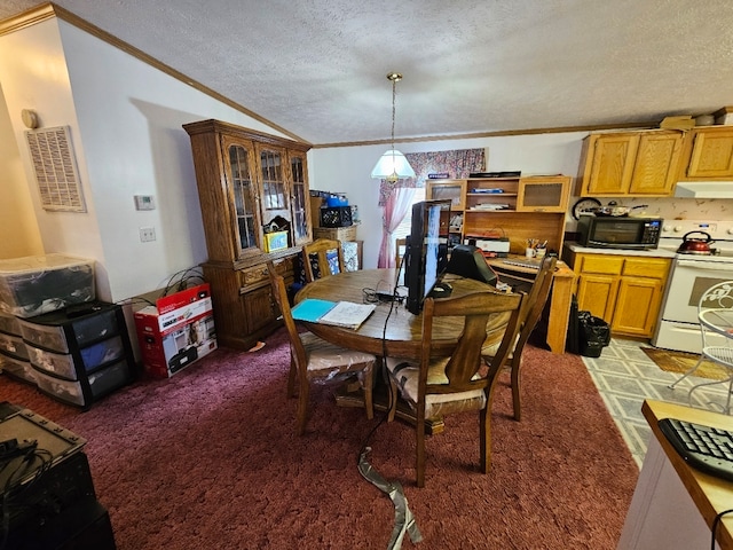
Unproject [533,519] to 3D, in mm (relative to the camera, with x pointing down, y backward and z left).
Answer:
(1053, -1315, -718)

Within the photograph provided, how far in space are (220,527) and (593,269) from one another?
11.1 feet

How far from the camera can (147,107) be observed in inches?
90.7

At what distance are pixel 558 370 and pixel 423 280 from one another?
168 centimetres

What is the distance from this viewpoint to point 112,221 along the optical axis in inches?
84.8

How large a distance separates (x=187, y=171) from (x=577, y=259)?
3.66 m

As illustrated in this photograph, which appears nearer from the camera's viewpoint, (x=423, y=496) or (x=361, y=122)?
(x=423, y=496)

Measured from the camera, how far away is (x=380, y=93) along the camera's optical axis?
2.73 m

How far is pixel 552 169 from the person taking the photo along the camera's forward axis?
3.32 meters

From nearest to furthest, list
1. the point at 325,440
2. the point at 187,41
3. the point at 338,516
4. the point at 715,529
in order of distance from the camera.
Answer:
the point at 715,529
the point at 338,516
the point at 325,440
the point at 187,41

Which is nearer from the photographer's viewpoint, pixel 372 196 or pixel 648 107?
pixel 648 107

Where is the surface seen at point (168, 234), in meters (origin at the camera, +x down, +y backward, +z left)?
(-0.34, -2.55, 1.65)

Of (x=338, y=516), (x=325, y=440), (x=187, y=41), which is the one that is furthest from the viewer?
(x=187, y=41)

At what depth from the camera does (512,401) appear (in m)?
1.99

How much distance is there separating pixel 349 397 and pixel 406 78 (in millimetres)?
2413

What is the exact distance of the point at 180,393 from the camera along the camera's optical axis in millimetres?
2141

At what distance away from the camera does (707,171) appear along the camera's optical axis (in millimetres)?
2666

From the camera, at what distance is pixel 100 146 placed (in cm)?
204

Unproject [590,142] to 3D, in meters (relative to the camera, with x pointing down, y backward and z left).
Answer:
(-1.26, -2.91, -2.13)

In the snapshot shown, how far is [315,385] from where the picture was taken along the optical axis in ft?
7.33

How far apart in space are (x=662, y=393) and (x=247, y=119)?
14.1 feet

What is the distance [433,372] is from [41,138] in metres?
2.93
